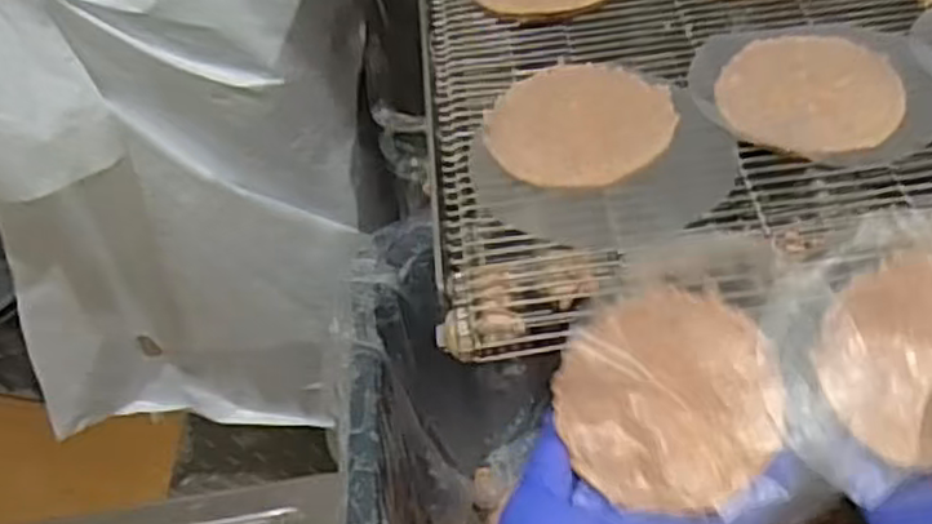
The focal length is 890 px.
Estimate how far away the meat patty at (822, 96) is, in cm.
42.9
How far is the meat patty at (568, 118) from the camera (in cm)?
42.7
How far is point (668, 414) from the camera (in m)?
0.35
